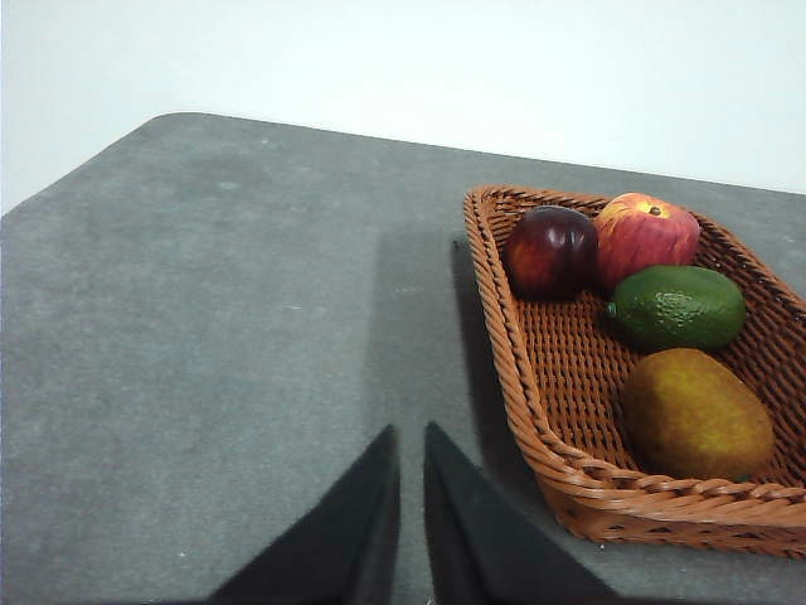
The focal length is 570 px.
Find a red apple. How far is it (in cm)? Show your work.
Position in the image: (646, 235)
Edges: (598, 249), (692, 217)
Size in pixels = sqrt((692 - 598)^2 + (249 - 217)^2) = 99 px
True size ≈ 6.5 cm
Depth = focal length * true size / size in pixels = 570 * 6.5 / 99 = 37.4 cm
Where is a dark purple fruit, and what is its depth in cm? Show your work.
Position in the image: (550, 250)
Edges: (550, 206), (550, 300)
Size in pixels = 300 - 206 = 94 px
True size ≈ 6.3 cm
Depth = focal length * true size / size in pixels = 570 * 6.3 / 94 = 38.2 cm
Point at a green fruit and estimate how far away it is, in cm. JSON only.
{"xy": [674, 306], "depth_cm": 33.5}
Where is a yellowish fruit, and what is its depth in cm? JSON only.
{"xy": [697, 414], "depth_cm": 25.2}
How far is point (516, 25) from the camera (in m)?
0.64
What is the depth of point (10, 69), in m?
0.65
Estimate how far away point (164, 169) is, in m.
0.53
